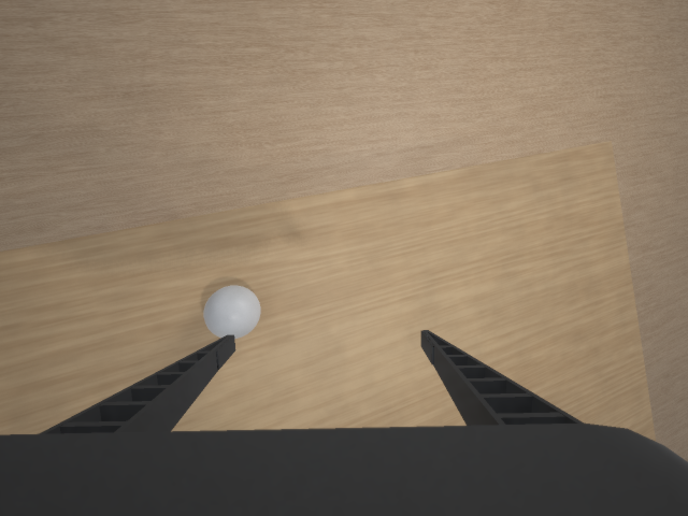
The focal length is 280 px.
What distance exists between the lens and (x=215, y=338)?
0.32 m

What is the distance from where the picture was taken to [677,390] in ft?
5.23

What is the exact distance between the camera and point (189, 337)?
0.31 metres

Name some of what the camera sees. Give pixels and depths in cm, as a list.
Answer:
- ball (232, 312): 27.2 cm

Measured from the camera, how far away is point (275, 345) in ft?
1.11

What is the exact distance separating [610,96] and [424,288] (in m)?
1.83

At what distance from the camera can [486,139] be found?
47.77 inches

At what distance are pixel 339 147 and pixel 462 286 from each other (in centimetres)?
79.7

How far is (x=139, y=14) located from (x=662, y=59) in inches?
98.38

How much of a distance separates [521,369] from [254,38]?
1215 mm

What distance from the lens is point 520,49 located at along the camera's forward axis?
1.26 m

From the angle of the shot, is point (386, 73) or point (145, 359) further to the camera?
point (386, 73)

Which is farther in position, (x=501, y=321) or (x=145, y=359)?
(x=501, y=321)

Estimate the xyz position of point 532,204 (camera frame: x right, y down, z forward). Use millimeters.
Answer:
(302, -85, 444)

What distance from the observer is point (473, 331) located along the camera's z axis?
416 mm

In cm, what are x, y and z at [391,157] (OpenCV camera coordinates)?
(18.9, -39.7, 109.3)

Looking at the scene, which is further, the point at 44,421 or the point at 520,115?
the point at 520,115

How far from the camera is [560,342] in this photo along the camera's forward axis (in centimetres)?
46.4
